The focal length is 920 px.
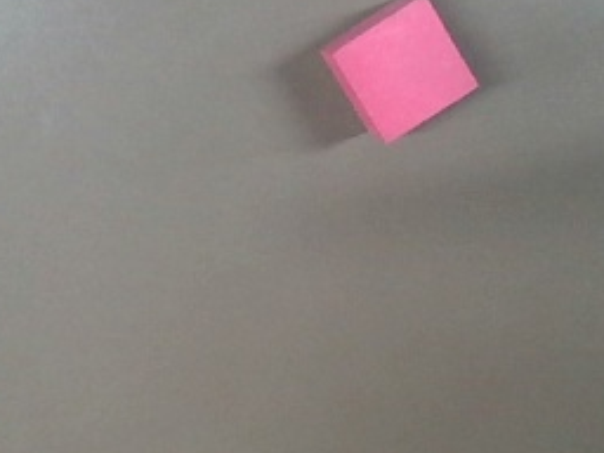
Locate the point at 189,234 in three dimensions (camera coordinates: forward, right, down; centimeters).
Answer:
(57.3, -7.1, 0.5)

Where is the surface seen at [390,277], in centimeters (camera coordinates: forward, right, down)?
(58.9, 5.4, 3.1)

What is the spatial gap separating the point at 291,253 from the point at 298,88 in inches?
4.08

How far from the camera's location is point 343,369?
0.601m

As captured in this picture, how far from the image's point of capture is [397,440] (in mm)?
615

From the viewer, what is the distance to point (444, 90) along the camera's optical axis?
19.91 inches

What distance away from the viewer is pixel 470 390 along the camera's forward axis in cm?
61.1

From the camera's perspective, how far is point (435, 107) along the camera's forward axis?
50.7 centimetres

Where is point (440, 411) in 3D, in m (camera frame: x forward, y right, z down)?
(0.612, 0.087, 0.119)

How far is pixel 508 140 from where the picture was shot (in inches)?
22.63

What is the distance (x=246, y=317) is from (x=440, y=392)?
13.5 cm

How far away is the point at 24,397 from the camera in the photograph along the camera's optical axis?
1.933 ft

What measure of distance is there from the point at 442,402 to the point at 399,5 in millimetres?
258

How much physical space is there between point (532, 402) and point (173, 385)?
0.232 m

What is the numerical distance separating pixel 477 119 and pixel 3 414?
357mm

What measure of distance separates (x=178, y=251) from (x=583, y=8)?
287mm

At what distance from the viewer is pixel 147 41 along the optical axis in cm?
54.4

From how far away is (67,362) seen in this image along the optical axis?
0.586 meters
